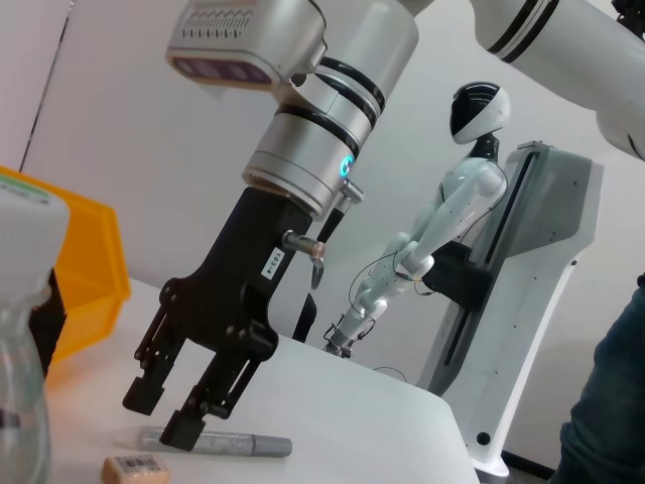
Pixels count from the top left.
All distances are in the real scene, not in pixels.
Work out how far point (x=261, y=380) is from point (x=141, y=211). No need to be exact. 0.3 m
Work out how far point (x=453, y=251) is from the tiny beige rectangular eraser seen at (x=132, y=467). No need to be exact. 1.7 m
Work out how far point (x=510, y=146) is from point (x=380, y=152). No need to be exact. 0.5 m
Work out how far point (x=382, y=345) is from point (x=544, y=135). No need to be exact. 1.1 m
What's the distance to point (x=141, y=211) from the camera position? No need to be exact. 0.8 m
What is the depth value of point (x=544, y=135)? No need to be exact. 2.6 m
